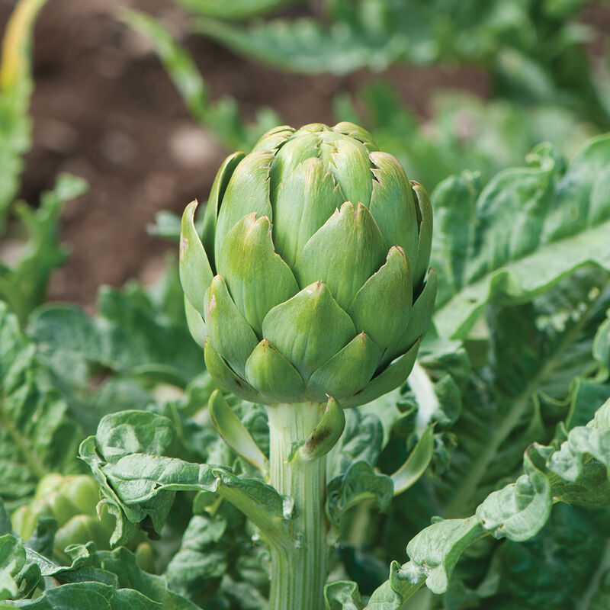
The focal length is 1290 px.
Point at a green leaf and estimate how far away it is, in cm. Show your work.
Location: (165, 475)
Edge pixels: (82, 443), (284, 519)
Size in pixels = √((284 - 82)² + (519 - 443)²) = 216 px
Real size ≈ 8.3 cm
Depth = focal length × real size / size in pixels = 1290 × 8.3 / 216 = 49.6 cm
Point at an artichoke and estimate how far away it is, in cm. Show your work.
Location: (310, 268)
Edge pixels: (294, 401), (326, 126)
Size in pixels = √((326 - 294)² + (401 - 126)²) = 277 px
Real size ≈ 10.1 cm
Depth = focal length × real size / size in pixels = 1290 × 10.1 / 277 = 47.0 cm
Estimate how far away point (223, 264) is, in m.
0.479
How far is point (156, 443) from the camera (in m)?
0.515
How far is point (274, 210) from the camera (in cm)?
47.4
